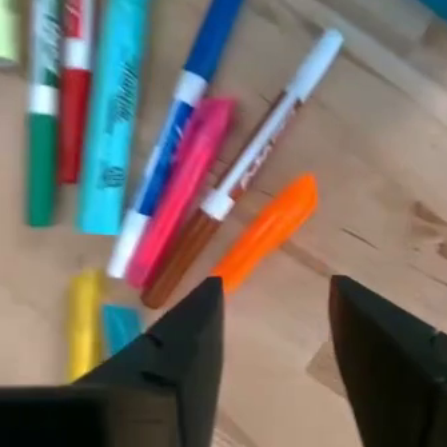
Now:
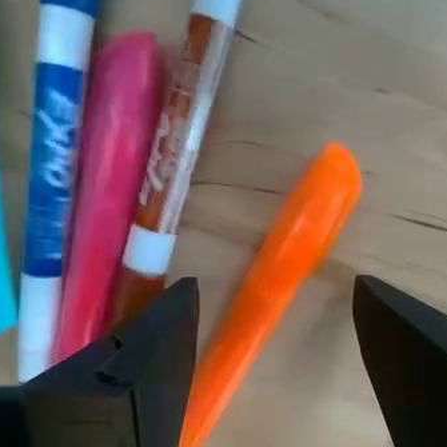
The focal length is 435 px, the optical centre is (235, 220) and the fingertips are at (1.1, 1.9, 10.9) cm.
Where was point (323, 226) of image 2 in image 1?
[290, 219]
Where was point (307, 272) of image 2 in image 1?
[275, 246]
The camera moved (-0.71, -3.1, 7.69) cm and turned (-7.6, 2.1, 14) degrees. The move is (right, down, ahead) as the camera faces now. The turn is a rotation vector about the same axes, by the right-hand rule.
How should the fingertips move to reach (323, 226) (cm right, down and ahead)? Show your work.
Match in image 1: (290, 219)
Lens distortion: small
Without the rotation = (290, 219) rotated by (7.6, -2.1, -14) degrees = (266, 150)
Shift in y = 150 − 226 = -76 px
Pixels from centre = 150 − 220 = -70 px
Depth = (focal length × move down − pixels from centre × move ahead) / shift = (435 × (-3.1) − (-70) × 7.69) / (-76) = (-1348.5 − (-538.3)) / (-76) = -810.2 / (-76) = 10.7 cm
Right of the camera = (x − centre x) × depth / focal length = (323 − 235) × 10.7 / 435 = 2.2 cm
Down from the camera = (y − centre y) × depth / focal length = (226 − 220) × 10.7 / 435 = 0.1 cm
From the fingertips = (right, down, depth) − fingertips = (2.2, 0.1, 10.7) − (1.1, 1.9, 10.9) = (1.1, -1.8, -0.2) cm
Between the fingers? maybe
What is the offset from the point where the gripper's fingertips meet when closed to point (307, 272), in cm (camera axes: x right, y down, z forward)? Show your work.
Match in image 1: (275, 246)
Lens distortion: small
Without the rotation = (275, 246) rotated by (7.6, -2.1, -14) degrees = (257, 180)
Shift in y = 180 − 272 = -92 px
Pixels from centre = 180 − 220 = -40 px
Depth = (focal length × move down − pixels from centre × move ahead) / shift = (435 × (-3.1) − (-40) × 7.69) / (-92) = (-1348.5 − (-307.6)) / (-92) = -1040.9 / (-92) = 11.3 cm
Right of the camera = (x − centre x) × depth / focal length = (307 − 235) × 11.3 / 435 = 1.9 cm
Down from the camera = (y − centre y) × depth / focal length = (272 − 220) × 11.3 / 435 = 1.4 cm
From the fingertips = (right, down, depth) − fingertips = (1.9, 1.4, 11.3) − (1.1, 1.9, 10.9) = (0.8, -0.5, 0.4) cm
Between the fingers? maybe
